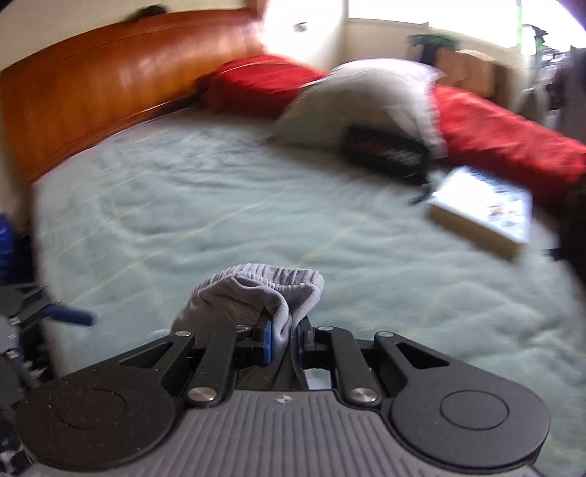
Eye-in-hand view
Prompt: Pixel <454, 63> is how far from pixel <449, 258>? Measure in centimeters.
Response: Around 156.1 cm

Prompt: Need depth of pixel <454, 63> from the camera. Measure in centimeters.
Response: Around 109.2 cm

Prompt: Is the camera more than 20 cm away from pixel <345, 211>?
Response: Yes

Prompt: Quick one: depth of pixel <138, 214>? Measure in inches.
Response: Around 17.9 in

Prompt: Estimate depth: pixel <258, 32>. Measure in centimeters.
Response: Around 127.4 cm

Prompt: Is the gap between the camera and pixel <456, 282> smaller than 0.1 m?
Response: No

